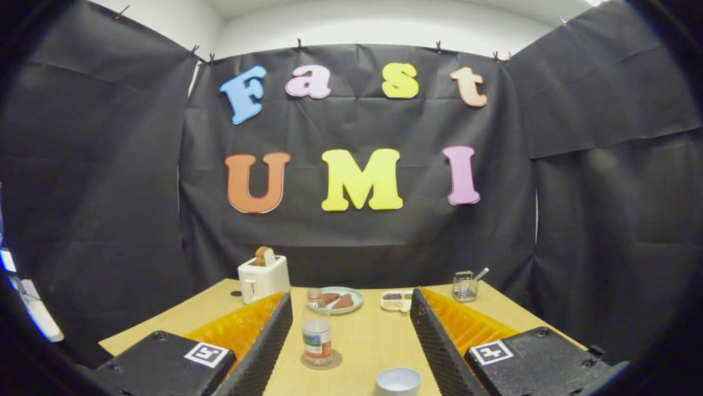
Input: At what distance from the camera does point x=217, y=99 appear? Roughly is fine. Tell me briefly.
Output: From where the picture was taken, point x=217, y=99 is about 85 centimeters away.
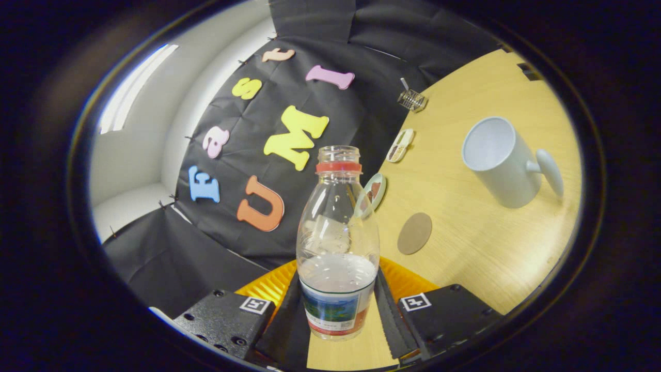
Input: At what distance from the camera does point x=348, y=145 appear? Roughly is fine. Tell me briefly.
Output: From where the picture was taken, point x=348, y=145 is about 79 centimeters away.
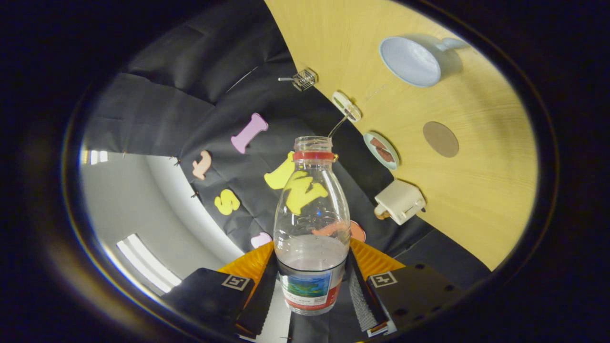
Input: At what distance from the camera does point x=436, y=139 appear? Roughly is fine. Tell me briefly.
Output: From where the picture was taken, point x=436, y=139 is about 23 centimeters away.
